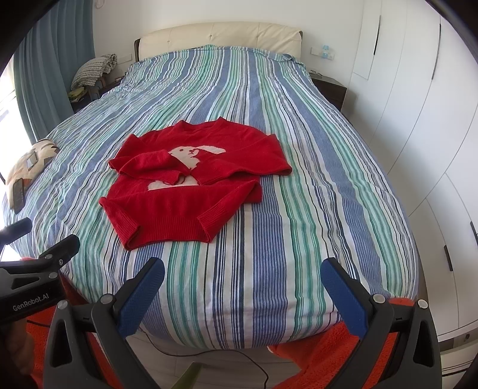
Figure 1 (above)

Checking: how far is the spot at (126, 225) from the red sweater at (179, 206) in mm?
110 millimeters
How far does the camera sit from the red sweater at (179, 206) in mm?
322 millimeters
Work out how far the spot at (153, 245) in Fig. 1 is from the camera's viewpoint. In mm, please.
290 millimeters
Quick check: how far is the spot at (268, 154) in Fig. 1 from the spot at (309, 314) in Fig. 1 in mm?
347 millimeters
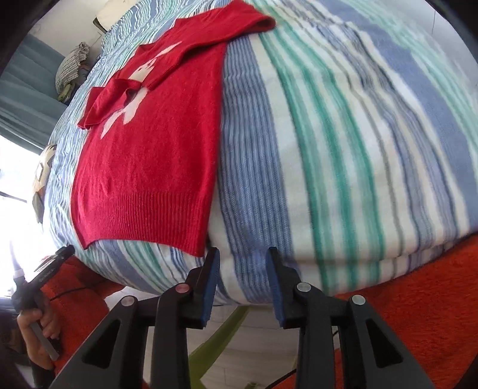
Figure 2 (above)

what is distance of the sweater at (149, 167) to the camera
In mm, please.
160 millimeters
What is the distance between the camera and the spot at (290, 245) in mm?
119 millimeters
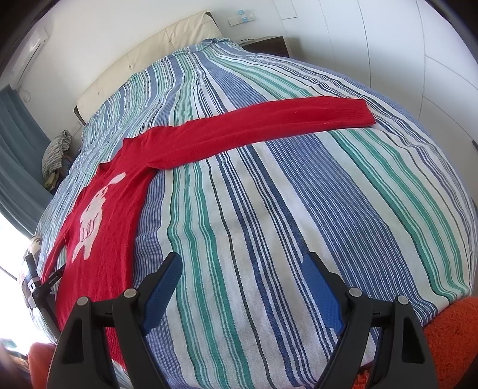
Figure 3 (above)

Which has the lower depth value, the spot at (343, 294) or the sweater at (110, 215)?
The spot at (343, 294)
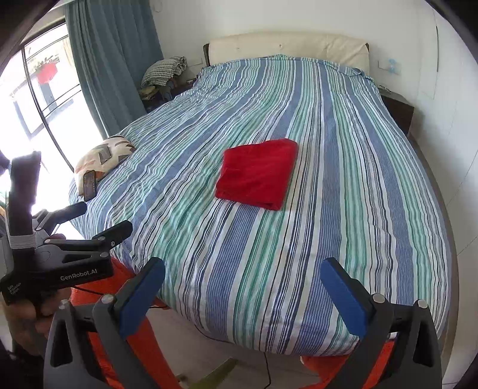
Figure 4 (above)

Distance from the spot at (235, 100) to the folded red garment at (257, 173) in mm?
819 millimeters
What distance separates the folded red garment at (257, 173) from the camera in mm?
487 millimeters
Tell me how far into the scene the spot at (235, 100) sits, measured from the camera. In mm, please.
1047 millimeters
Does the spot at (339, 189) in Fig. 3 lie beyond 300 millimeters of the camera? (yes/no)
No
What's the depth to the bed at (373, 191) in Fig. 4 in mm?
419 millimeters
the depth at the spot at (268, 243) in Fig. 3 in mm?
146 millimeters
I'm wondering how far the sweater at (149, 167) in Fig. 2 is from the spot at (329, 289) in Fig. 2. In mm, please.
191 millimeters
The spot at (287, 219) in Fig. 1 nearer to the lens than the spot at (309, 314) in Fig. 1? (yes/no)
No
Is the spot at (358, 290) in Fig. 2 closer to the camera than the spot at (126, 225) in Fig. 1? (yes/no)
Yes
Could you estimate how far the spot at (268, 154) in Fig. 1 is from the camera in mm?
421 millimeters
